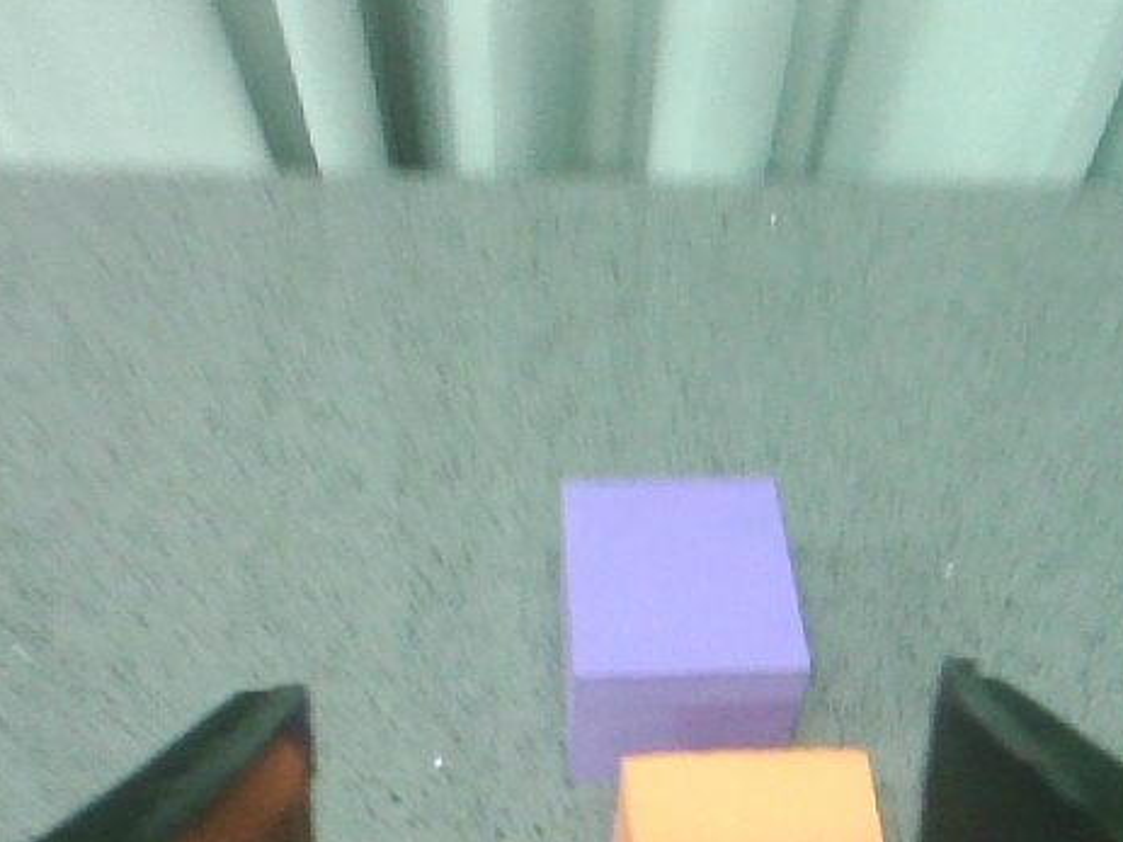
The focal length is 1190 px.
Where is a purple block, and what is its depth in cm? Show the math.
Pixel: (687, 644)
Edges: (567, 631), (802, 623)
Span in pixels = sqrt((802 - 567)**2 + (631 - 623)**2) = 235 px
Actual span ~ 6.0 cm
Distance from the camera = focal length * actual span / span in pixels = 1190 * 6.0 / 235 = 30.4 cm
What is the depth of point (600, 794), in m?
0.335
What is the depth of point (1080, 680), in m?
0.367
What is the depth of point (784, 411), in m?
0.429
